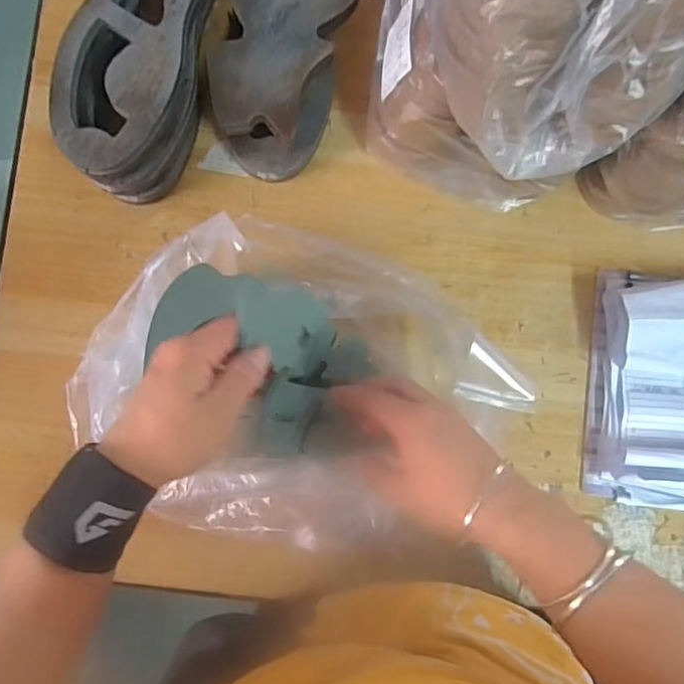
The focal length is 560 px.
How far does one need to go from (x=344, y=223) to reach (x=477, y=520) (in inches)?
13.39

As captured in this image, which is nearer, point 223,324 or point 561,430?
point 223,324

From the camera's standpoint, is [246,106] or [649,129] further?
[246,106]

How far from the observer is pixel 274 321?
1.461 ft

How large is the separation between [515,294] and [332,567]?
0.32 meters

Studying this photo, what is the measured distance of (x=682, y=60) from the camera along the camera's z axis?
1.316 ft

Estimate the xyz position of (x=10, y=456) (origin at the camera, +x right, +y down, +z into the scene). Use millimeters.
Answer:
(-305, 106, 493)

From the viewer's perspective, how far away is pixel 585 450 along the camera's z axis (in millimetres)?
532

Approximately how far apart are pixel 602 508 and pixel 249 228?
0.41 m

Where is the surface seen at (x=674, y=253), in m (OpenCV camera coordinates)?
(0.324, -0.082, 0.576)

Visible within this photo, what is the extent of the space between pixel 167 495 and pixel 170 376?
0.19 m

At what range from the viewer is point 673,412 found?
0.53 metres

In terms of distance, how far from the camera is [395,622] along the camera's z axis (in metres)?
0.34

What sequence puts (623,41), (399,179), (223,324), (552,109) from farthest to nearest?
(399,179)
(552,109)
(623,41)
(223,324)

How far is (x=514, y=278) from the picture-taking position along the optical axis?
22.10 inches

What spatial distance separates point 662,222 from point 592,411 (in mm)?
197

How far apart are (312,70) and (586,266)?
1.044 ft

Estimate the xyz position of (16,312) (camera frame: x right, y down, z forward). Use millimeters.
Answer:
(-305, -26, 514)

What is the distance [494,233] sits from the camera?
1.874ft

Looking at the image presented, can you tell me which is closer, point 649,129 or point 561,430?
point 649,129

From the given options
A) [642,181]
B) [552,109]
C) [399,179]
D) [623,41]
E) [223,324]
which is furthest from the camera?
[399,179]

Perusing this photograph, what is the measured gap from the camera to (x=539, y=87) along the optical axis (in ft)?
1.35

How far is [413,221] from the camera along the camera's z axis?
562 mm
